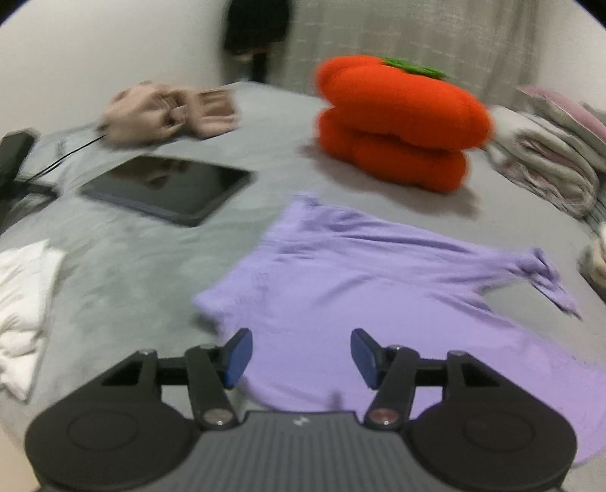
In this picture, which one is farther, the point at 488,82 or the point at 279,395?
the point at 488,82

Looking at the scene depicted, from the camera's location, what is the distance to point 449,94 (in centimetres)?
36.8

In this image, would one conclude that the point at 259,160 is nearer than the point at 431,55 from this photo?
Yes

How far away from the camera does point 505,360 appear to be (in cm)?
22.0

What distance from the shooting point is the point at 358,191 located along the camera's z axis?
45.6 cm

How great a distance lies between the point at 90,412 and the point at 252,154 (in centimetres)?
53.4

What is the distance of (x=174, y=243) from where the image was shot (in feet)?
0.937

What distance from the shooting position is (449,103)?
1.187 ft

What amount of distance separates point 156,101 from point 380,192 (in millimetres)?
488

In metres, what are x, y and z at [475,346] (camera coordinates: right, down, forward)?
(0.170, 0.077, 0.231)

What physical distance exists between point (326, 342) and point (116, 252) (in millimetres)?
235

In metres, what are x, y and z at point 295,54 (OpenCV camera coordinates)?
(-0.045, -1.902, 2.013)

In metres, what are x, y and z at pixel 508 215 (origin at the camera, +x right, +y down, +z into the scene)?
(0.502, -0.125, 0.543)

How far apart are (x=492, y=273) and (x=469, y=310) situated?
105 mm

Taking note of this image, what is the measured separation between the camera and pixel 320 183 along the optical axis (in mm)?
454

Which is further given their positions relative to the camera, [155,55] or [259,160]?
[155,55]

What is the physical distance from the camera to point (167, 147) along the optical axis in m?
0.511

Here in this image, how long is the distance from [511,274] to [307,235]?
0.307 metres

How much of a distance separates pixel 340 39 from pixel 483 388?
2.673 m

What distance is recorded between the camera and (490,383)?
69 millimetres

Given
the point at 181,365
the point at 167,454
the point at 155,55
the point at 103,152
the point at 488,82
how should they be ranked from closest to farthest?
1. the point at 167,454
2. the point at 181,365
3. the point at 103,152
4. the point at 155,55
5. the point at 488,82

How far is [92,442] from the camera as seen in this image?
0.132 ft

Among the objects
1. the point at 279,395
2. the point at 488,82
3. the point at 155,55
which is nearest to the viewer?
the point at 279,395
